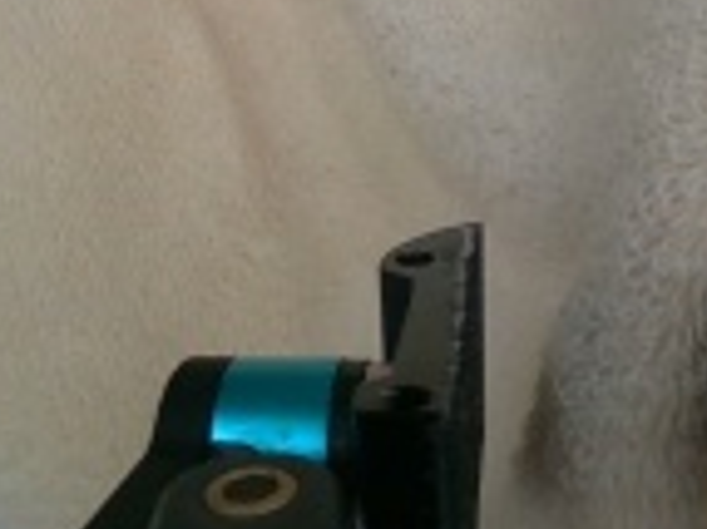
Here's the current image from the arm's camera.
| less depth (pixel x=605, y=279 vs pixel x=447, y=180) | pixel x=605, y=279 |
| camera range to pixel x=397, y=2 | 6.9 in |
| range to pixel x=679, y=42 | 4.9 in |
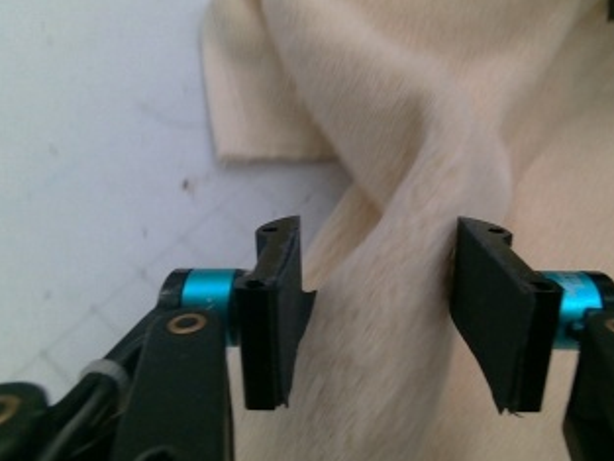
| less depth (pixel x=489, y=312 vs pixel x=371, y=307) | pixel x=489, y=312 |
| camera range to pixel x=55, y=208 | 6.8 in |
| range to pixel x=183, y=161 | 7.5 in |
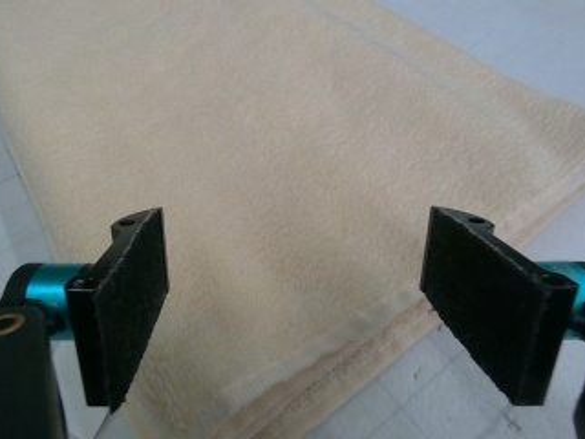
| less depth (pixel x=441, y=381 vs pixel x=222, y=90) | pixel x=441, y=381 |
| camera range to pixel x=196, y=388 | 3.4 in |
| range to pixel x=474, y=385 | 5.2 in |
